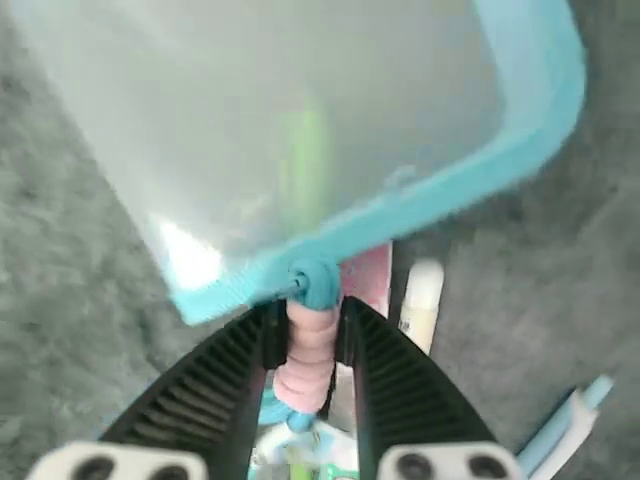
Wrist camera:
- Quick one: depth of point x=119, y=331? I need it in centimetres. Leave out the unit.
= 17.1
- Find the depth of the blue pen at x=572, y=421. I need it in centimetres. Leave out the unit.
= 16.1
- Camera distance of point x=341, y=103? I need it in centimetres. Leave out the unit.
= 14.5
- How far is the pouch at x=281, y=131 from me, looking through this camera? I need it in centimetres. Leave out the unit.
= 14.8
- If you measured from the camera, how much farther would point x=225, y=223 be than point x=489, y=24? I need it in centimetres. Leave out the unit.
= 2.1
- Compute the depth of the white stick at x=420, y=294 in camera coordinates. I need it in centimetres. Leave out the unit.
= 14.4
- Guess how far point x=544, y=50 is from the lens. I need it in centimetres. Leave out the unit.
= 13.7
